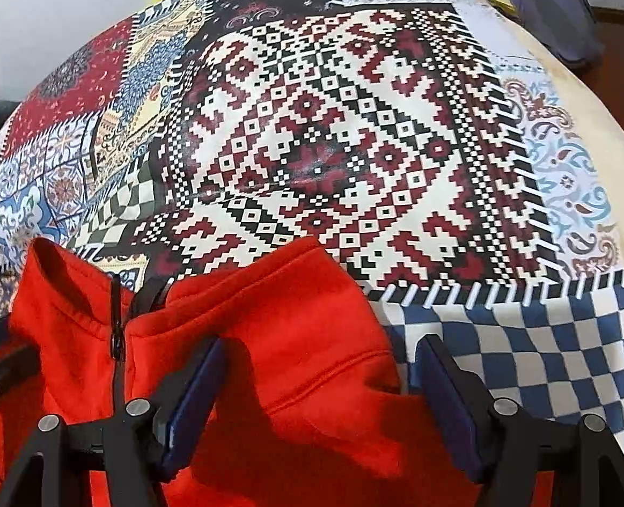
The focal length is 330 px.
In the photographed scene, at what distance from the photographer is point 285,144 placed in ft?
0.637

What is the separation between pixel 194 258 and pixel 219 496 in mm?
108

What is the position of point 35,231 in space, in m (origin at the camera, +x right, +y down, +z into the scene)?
(-0.363, -0.030, 0.320)

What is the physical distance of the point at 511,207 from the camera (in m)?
0.149

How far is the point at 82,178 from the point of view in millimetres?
314

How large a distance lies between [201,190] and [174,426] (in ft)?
0.537

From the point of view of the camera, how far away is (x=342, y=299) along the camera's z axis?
11.7 cm

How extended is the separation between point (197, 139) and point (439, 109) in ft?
0.505

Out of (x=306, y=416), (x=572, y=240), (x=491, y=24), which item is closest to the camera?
(x=306, y=416)

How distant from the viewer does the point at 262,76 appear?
19.5 centimetres

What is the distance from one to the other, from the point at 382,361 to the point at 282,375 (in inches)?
1.35

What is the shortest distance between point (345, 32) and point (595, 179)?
0.613ft

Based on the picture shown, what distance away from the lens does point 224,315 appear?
11.4cm

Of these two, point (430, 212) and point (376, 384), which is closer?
point (376, 384)

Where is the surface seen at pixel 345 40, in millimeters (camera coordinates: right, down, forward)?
(22, -145, 190)

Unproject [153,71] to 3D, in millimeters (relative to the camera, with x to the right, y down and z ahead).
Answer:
(-180, -205, 301)

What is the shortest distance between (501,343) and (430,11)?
0.231 metres

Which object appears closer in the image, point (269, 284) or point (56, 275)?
point (269, 284)

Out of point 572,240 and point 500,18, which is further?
point 500,18

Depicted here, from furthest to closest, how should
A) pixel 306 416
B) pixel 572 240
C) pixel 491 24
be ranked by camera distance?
pixel 491 24 → pixel 572 240 → pixel 306 416

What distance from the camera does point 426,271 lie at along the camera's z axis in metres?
0.145

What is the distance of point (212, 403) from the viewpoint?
92mm

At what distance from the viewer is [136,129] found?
257 millimetres
